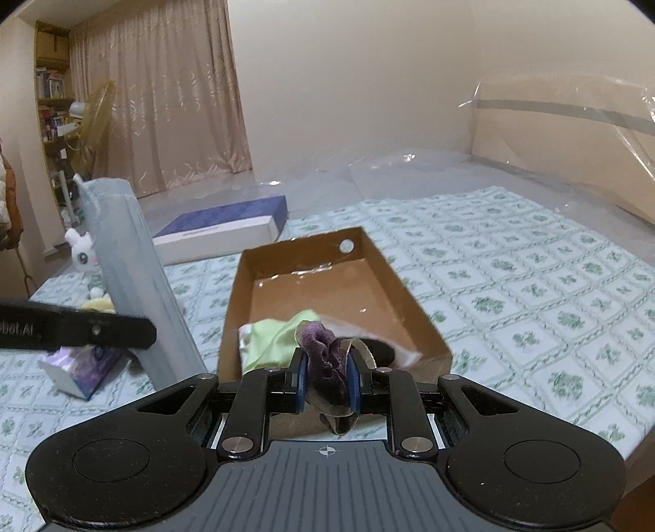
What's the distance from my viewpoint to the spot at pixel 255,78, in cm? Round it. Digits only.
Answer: 118
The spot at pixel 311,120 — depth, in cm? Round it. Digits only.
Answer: 133
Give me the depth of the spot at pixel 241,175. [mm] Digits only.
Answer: 1776
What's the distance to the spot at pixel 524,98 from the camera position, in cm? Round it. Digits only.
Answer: 101
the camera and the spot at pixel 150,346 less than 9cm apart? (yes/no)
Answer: no
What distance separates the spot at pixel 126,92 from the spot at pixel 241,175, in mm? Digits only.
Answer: 1227
